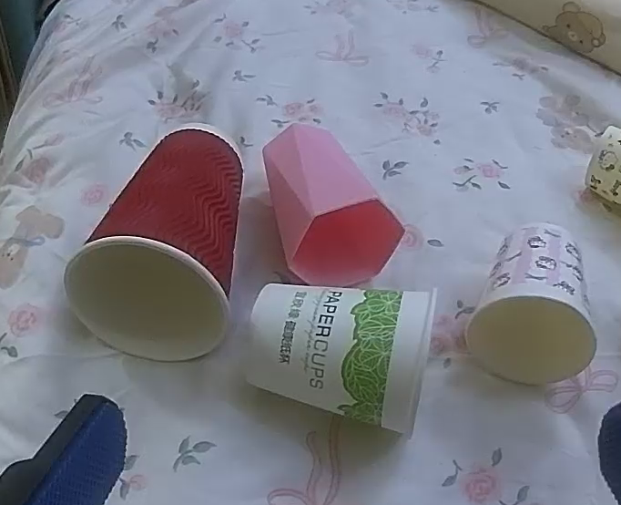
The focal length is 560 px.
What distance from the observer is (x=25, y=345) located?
27.1 centimetres

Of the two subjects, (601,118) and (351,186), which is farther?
(601,118)

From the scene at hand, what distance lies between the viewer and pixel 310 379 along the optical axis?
0.800 ft

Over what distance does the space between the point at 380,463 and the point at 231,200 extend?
163 mm

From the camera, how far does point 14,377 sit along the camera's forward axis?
0.851ft

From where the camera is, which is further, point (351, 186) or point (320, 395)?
point (351, 186)

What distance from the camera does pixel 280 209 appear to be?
1.048 ft

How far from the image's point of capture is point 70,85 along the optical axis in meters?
0.420

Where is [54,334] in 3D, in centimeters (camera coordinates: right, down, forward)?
(-14.0, 4.4, 28.0)

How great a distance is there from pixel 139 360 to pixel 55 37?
13.55 inches

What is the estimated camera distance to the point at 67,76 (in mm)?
424

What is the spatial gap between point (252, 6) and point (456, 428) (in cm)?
44.8

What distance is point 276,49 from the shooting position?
0.486 metres

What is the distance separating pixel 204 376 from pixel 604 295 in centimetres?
25.4

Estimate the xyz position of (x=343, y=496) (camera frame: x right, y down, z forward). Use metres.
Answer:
(0.014, 0.115, 0.248)

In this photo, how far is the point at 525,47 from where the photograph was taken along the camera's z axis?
20.51 inches

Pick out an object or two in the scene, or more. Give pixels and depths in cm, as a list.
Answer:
- red ribbed cup [167, 242]: 24.6 cm
- pink-patterned cup [535, 310]: 25.9 cm
- pink faceted cup [326, 205]: 28.9 cm

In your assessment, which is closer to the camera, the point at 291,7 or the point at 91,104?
the point at 91,104
